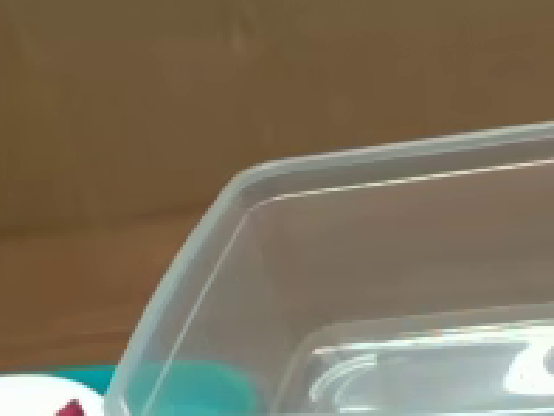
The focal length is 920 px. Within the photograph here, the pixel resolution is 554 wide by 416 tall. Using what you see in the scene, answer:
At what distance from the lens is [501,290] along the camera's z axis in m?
0.43

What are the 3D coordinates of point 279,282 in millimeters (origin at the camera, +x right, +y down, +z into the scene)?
(2, 35, 427)

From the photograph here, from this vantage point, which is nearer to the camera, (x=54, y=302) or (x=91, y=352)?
(x=91, y=352)

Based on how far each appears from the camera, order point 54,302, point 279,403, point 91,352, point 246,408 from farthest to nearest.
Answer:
1. point 54,302
2. point 91,352
3. point 279,403
4. point 246,408

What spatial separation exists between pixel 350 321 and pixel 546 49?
24.6 cm

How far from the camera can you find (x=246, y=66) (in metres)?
0.62

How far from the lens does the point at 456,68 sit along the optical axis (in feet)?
1.95

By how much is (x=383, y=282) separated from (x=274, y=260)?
0.06 m

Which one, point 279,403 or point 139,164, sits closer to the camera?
point 279,403

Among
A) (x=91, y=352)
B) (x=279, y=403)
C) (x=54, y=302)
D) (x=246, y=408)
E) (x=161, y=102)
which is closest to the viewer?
(x=246, y=408)

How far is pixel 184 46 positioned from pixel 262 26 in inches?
2.22

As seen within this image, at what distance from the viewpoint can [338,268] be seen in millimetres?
431

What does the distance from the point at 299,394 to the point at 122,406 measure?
0.16 meters

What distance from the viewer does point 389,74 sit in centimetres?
60.3

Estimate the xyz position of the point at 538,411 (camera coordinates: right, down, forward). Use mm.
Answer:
(66, 52, 228)

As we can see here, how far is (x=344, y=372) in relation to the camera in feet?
1.42

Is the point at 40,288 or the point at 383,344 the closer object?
the point at 383,344

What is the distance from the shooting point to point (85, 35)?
24.62 inches

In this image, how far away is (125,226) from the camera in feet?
2.23

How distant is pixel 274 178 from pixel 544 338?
0.14 metres

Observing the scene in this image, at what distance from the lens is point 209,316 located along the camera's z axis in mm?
358

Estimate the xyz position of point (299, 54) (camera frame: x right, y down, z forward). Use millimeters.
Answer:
(15, -101, 607)

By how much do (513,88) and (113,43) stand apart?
0.27 meters
